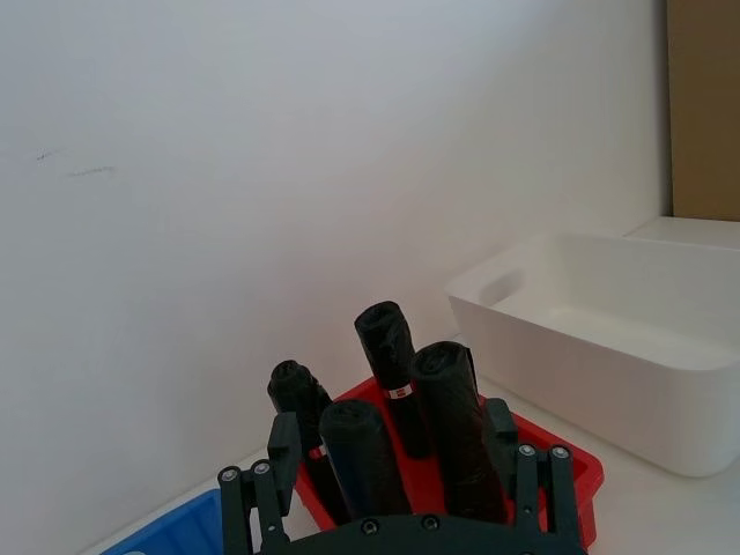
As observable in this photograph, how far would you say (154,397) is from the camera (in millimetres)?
463

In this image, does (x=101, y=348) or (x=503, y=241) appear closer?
(x=101, y=348)

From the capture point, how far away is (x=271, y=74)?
47.4 centimetres

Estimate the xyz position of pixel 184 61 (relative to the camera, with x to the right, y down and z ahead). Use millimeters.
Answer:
(-180, -201, 434)

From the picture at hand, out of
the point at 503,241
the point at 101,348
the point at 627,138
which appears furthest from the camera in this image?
the point at 627,138

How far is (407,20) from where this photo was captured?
1.760 ft

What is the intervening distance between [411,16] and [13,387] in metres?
0.563

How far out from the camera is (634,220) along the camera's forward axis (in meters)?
0.800

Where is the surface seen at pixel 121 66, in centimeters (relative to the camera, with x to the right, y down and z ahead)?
(-22.8, -18.6, 41.1)

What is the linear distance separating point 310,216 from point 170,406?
0.251 metres

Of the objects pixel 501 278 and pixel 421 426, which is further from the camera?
pixel 501 278

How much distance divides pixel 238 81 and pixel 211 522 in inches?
16.30

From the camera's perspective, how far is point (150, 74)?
1.387 feet

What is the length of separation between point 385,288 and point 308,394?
0.251 metres

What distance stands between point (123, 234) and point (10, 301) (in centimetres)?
10.6

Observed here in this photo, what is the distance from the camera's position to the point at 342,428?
27.0 centimetres

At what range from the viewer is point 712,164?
2.373 ft

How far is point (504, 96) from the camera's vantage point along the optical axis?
0.622 meters

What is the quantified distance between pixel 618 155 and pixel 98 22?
73.9cm

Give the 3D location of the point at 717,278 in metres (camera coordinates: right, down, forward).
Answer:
(0.340, 0.007, 0.444)

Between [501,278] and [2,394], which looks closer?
[2,394]

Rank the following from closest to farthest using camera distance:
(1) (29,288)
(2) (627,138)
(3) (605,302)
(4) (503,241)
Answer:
1. (1) (29,288)
2. (3) (605,302)
3. (4) (503,241)
4. (2) (627,138)

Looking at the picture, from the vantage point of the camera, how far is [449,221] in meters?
0.613
